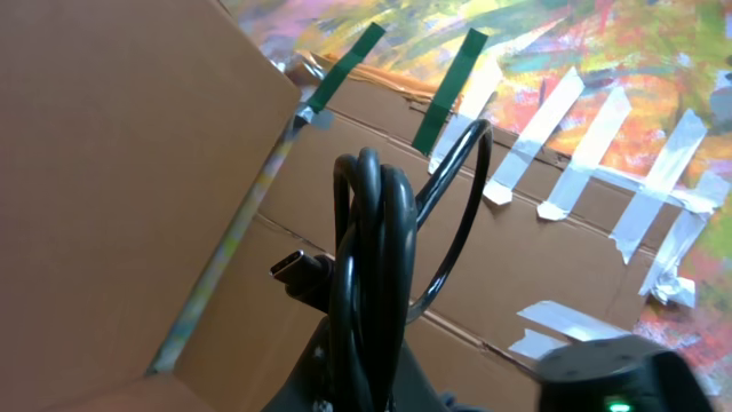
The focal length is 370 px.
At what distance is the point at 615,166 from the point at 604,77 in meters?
0.194

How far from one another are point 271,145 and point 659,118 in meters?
0.810

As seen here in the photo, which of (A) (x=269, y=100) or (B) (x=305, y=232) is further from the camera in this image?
(B) (x=305, y=232)

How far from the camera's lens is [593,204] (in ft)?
2.392

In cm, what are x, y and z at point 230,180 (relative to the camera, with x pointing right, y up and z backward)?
(-28.9, 5.6, -78.4)

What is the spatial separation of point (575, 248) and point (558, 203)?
0.312ft

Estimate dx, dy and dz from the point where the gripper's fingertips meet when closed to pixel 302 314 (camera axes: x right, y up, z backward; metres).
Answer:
(-0.144, -0.208, -0.740)

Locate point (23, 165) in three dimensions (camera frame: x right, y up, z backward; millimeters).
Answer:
(-416, 50, -445)

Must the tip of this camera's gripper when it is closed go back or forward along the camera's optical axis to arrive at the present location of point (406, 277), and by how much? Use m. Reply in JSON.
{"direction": "back", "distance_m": 0.020}

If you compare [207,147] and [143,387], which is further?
[143,387]

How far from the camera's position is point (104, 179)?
1.771 ft

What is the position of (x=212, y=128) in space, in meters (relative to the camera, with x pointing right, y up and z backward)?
(-0.281, 0.141, -0.673)

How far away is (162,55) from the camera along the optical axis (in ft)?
1.738

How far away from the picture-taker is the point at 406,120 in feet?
2.825

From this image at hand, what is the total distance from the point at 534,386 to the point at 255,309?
61.0 centimetres

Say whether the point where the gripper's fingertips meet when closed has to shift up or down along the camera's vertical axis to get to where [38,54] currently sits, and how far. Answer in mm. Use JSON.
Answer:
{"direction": "up", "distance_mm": 203}

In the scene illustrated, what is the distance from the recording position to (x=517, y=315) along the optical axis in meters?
0.727

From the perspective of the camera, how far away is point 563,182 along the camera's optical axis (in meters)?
0.751

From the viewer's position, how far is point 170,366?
0.897m

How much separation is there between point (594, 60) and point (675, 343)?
57.3 cm

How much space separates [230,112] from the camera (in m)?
0.694

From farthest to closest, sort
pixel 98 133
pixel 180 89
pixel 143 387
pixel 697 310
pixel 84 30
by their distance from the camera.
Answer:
1. pixel 143 387
2. pixel 697 310
3. pixel 180 89
4. pixel 98 133
5. pixel 84 30

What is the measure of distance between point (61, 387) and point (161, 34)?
2.051 feet

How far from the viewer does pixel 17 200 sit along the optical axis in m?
0.456

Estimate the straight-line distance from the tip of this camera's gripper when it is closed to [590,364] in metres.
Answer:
0.163

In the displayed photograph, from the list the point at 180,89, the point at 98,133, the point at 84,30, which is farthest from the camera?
the point at 180,89

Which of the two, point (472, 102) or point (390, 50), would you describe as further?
point (390, 50)
